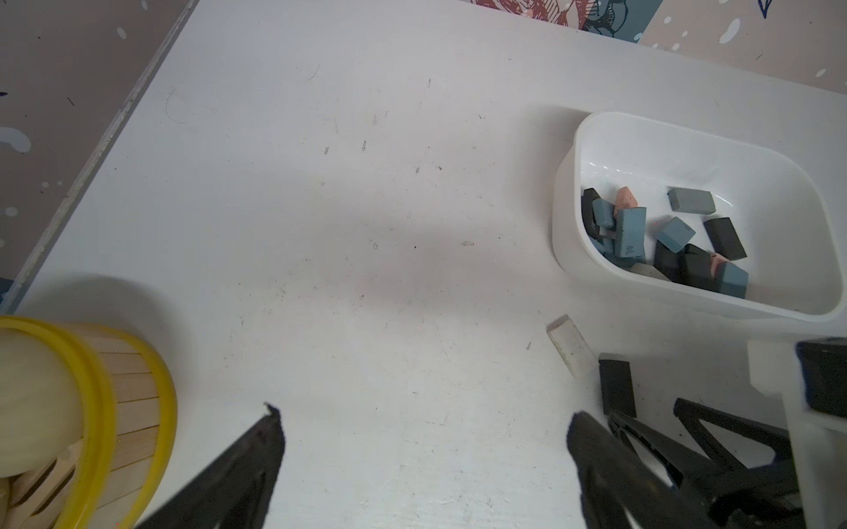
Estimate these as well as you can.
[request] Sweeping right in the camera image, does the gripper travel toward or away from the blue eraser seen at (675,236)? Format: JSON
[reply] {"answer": "toward"}
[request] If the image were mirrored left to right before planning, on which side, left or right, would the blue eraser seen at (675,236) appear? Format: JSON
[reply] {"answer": "left"}
